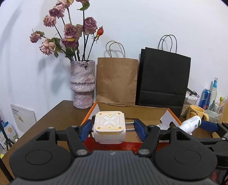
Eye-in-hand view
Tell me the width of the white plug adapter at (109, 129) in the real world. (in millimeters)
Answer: Approximately 40 millimeters.
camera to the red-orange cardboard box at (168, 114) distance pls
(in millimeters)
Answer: Depth: 418 millimeters.
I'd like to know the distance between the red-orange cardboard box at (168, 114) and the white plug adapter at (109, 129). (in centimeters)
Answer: The distance is about 38.4 centimeters.
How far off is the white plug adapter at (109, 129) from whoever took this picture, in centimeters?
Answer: The camera is 12.6 centimeters from the white plug adapter at (109, 129).
